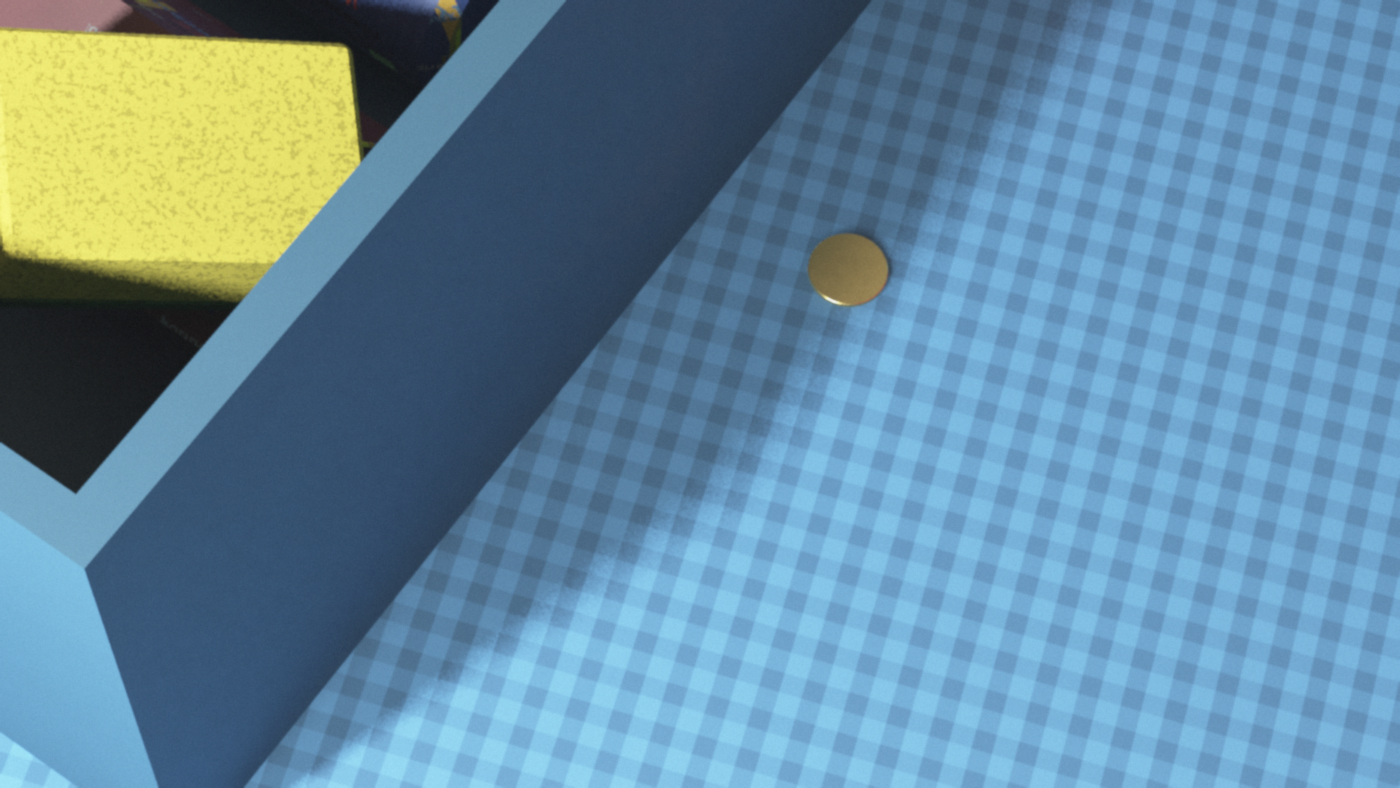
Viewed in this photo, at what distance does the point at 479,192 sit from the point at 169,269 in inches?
3.90

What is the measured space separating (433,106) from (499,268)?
3.80 inches

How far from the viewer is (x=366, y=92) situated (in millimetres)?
1034

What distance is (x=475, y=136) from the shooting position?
79.5 centimetres

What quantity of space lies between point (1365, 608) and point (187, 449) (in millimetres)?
393

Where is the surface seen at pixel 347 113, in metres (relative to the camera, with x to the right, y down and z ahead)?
(-0.096, -0.076, 0.897)

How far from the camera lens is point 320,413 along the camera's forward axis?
2.661 feet

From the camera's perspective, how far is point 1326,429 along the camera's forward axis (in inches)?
39.40

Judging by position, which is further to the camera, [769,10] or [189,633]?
[769,10]

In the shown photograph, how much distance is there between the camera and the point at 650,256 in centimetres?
99.9

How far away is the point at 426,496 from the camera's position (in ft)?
3.063

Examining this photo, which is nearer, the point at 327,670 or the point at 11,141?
the point at 11,141

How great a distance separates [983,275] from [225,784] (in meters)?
0.282

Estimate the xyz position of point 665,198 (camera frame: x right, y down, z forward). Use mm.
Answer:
(-10, -58, 977)

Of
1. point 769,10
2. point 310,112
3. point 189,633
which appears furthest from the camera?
point 769,10

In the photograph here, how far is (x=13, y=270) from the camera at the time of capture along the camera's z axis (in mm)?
855

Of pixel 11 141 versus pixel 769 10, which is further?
pixel 769 10

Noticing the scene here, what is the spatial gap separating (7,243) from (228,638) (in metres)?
0.116

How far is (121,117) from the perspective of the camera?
87.0 centimetres

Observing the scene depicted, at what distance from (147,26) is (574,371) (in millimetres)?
166

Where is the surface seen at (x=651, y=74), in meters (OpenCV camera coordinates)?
(-0.013, -0.087, 0.893)

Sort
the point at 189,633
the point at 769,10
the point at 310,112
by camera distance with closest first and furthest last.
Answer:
the point at 189,633
the point at 310,112
the point at 769,10

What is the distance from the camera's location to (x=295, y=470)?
2.687 ft
